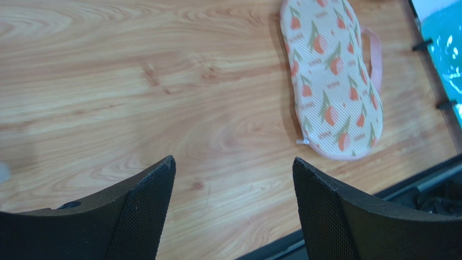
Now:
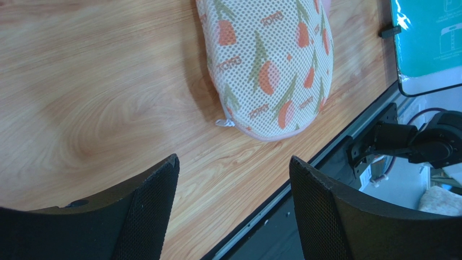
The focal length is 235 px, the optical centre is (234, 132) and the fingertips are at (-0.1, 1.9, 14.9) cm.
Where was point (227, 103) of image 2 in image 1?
[305, 127]
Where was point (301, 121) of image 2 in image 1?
[356, 150]
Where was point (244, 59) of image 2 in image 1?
[316, 104]
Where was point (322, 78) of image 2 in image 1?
[372, 123]
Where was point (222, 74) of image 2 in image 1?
[303, 111]
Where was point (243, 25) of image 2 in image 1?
[317, 87]
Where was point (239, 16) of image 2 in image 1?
[314, 83]
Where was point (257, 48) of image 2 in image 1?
[324, 99]
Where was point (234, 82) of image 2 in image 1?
[310, 116]
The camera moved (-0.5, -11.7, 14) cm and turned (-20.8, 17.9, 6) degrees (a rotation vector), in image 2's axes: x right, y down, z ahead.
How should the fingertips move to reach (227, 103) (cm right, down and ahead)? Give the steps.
Match in image 1: (305, 127)
Lens distortion: small
Corrected for the turn = (305, 127) rotated by (20.8, -17.9, -6) degrees = (226, 35)
Disparity in y = 35 - 103 = -68 px
Pixels from centre = 35 - 132 = -97 px
Depth = (focal length × move down - pixels from centre × move ahead) / disparity = (235 × (-11.7) - (-97) × 14) / (-68) = (-2749.5 - (-1358)) / (-68) = -1391.5 / (-68) = 20.5 cm
Right of the camera = (x - centre x) × depth / focal length = (227 - 234) × 20.5 / 235 = -0.6 cm
Down from the camera = (y - centre y) × depth / focal length = (103 - 132) × 20.5 / 235 = -2.5 cm
Offset = (right, down, depth) - fingertips = (-0.6, -2.5, 20.5) - (-0.1, 1.9, 14.9) = (-0.5, -4.4, 5.6) cm
Would closing now pinch that exact spot? no
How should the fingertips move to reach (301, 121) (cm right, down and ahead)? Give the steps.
Match in image 1: (356, 150)
Lens distortion: small
Corrected for the turn = (356, 150) rotated by (20.8, -17.9, -6) degrees = (273, 56)
Disparity in y = 56 - 121 = -65 px
Pixels from centre = 56 - 132 = -76 px
Depth = (focal length × move down - pixels from centre × move ahead) / disparity = (235 × (-11.7) - (-76) × 14) / (-65) = (-2749.5 - (-1064)) / (-65) = -1685.5 / (-65) = 25.9 cm
Right of the camera = (x - centre x) × depth / focal length = (301 - 234) × 25.9 / 235 = 7.4 cm
Down from the camera = (y - centre y) × depth / focal length = (121 - 132) × 25.9 / 235 = -1.2 cm
Offset = (right, down, depth) - fingertips = (7.4, -1.2, 25.9) - (-0.1, 1.9, 14.9) = (7.5, -3.1, 11.0) cm
Would closing now pinch that exact spot? no
